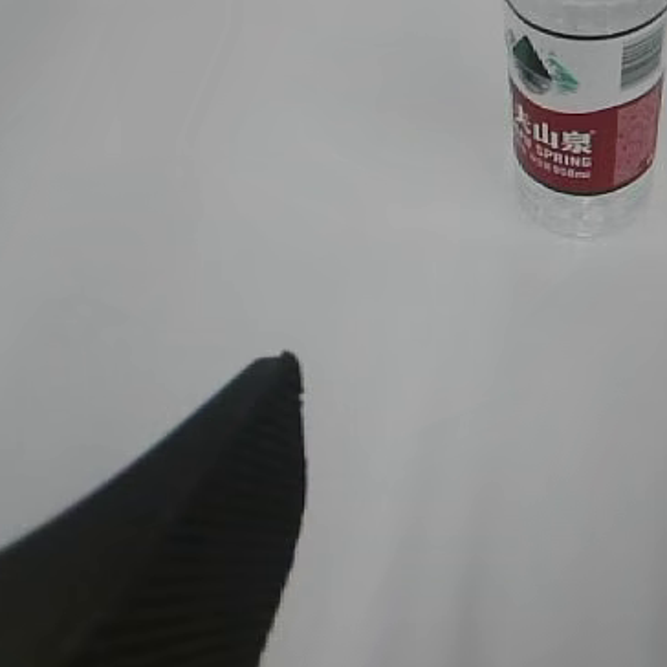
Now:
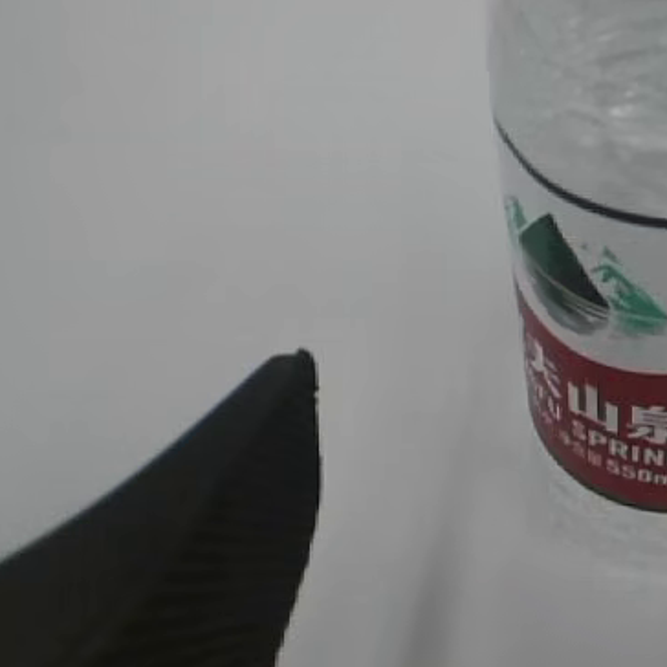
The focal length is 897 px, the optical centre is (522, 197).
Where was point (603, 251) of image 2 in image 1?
[550, 52]
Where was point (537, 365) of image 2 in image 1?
[519, 118]
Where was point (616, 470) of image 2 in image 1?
[557, 171]
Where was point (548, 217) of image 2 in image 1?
[525, 37]
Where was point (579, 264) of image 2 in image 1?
[539, 59]
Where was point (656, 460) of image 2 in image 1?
[576, 163]
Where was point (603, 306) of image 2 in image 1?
[549, 79]
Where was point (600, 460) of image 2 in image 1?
[549, 166]
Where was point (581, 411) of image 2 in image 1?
[540, 138]
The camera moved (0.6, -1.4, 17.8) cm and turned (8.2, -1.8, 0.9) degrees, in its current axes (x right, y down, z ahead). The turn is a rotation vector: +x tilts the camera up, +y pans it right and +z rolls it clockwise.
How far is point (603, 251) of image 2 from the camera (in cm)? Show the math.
In image 1: (550, 52)
Lens distortion: small
Without the rotation = (550, 52) rotated by (-8.2, 1.8, -0.9) degrees = (577, 181)
Parallax in y = 181 - 251 = -70 px
Pixels from centre = 181 - 197 = -16 px
Depth = (focal length * move down - pixels from centre * move ahead) / parallax = (897 * (-1.4) - (-16) * 17.8) / (-70) = (-1255.8 - (-284.8)) / (-70) = -971 / (-70) = 13.9 cm
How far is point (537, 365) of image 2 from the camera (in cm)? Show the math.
In image 1: (519, 118)
Lens distortion: small
Without the rotation = (519, 118) rotated by (-8.2, 1.8, -0.9) degrees = (547, 246)
Parallax in y = 246 - 365 = -119 px
Pixels from centre = 246 - 197 = 49 px
Depth = (focal length * move down - pixels from centre * move ahead) / parallax = (897 * (-1.4) - 49 * 17.8) / (-119) = (-1255.8 - 872.2) / (-119) = -2128 / (-119) = 17.9 cm
